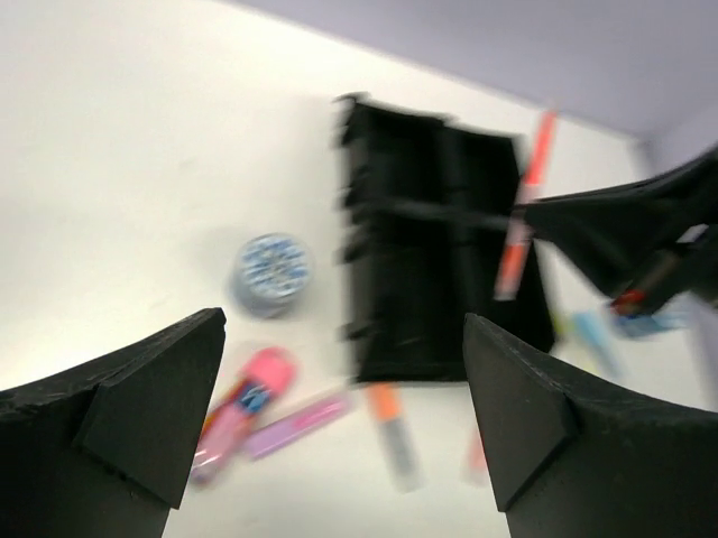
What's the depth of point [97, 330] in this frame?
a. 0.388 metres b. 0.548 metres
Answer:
a
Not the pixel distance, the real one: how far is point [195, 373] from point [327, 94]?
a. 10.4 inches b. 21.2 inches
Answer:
b
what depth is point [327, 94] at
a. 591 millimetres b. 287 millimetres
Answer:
a
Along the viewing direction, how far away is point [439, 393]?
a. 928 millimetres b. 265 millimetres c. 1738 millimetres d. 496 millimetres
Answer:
d
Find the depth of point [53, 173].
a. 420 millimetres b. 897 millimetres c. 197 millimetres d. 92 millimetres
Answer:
a
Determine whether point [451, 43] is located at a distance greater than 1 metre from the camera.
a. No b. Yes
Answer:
a
